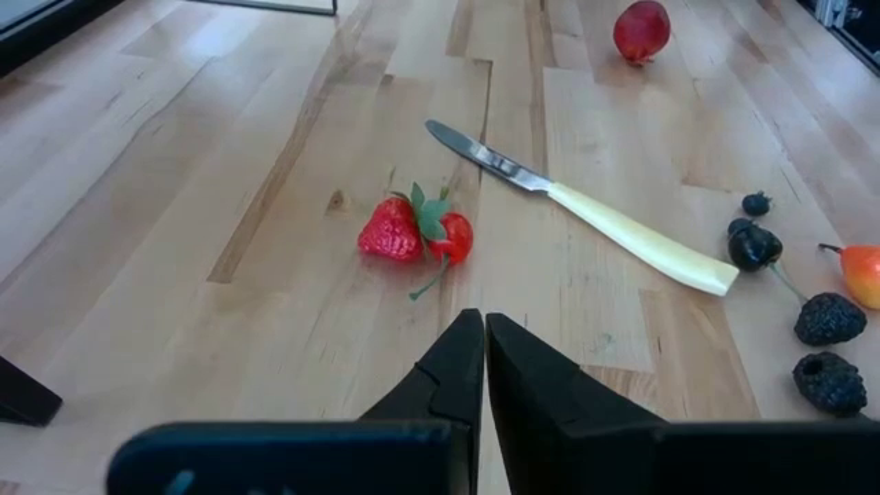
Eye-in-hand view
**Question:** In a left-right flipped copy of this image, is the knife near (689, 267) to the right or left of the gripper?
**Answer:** left

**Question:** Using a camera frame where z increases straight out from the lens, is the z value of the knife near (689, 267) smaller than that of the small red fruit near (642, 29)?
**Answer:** yes

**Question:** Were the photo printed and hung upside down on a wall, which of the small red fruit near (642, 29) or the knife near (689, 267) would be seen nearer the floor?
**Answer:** the small red fruit

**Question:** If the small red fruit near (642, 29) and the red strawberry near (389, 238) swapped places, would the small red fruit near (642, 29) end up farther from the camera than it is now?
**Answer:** no

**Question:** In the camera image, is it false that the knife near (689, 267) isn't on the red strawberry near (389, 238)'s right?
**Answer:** yes

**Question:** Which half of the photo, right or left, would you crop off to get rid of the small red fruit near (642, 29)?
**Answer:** right

